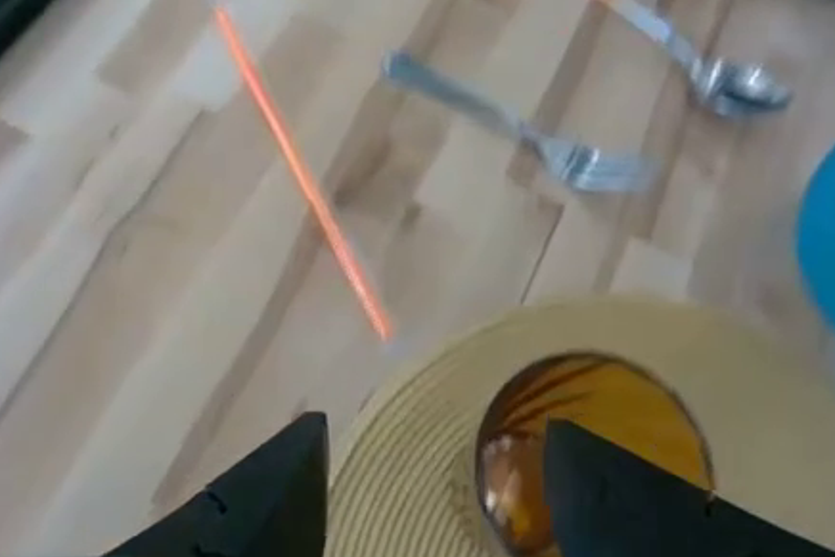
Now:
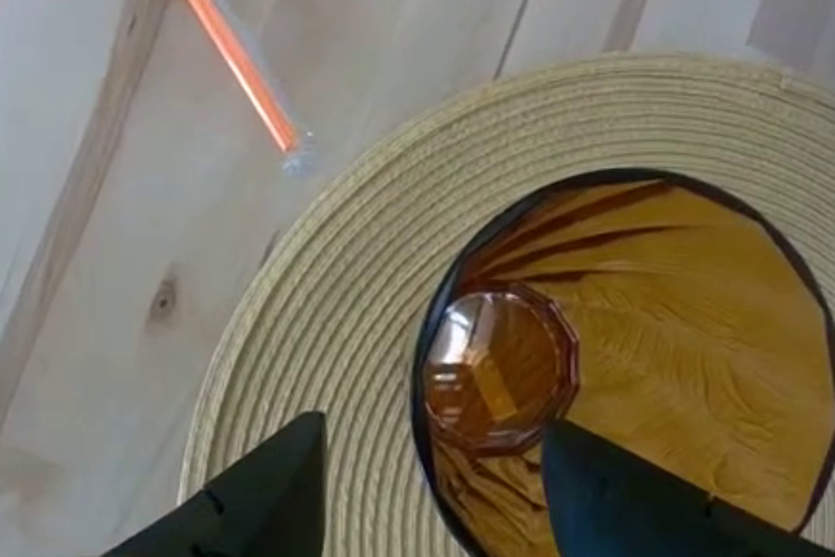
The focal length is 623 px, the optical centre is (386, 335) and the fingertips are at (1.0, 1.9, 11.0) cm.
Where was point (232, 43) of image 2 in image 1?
[357, 272]
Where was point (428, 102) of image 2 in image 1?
[476, 316]
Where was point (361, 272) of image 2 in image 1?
[427, 419]
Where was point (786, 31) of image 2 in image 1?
[711, 287]
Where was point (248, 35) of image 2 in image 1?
[368, 268]
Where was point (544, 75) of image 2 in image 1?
[550, 304]
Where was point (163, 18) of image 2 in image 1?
[316, 253]
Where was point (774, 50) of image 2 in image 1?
[703, 298]
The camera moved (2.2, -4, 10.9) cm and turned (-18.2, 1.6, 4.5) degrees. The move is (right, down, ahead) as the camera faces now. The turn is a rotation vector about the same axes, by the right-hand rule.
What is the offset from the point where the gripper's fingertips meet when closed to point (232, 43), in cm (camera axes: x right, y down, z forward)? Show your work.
Match in image 1: (357, 272)
Lens distortion: small
With the camera's turn undone = (357, 272) rotated by (18.2, -1.6, -4.5) degrees = (322, 61)
Parallax in x = 322 - 232 = 90 px
Pixels from centre = 322 - 386 = -64 px
Depth = (focal length × move right - pixels from centre × move ahead) / parallax = (623 × 2.2 - (-64) × 10.9) / 90 = (1370.6 - (-697.6)) / 90 = 2068.2 / 90 = 23.0 cm
Right of the camera = (x - centre x) × depth / focal length = (232 - 386) × 23.0 / 623 = -5.7 cm
Down from the camera = (y - centre y) × depth / focal length = (43 - 335) × 23.0 / 623 = -10.8 cm
From the fingertips = (right, down, depth) - fingertips = (-5.7, -10.8, 23.0) - (1.0, 1.9, 11.0) = (-6.7, -12.7, 12.0) cm
Between the fingers? no
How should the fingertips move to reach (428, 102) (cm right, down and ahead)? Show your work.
Match in image 1: (476, 316)
Lens distortion: small, but the shift is too small to rely on once the turn is undone
Depth ≈ 23.1 cm
Right of the camera = (x - centre x) × depth / focal length = (428 - 386) × 23.1 / 623 = 1.6 cm
Down from the camera = (y - centre y) × depth / focal length = (102 - 335) × 23.1 / 623 = -8.6 cm
From the fingertips = (right, down, depth) - fingertips = (1.6, -8.6, 23.1) - (1.0, 1.9, 11.0) = (0.6, -10.5, 12.1) cm
Between the fingers? no
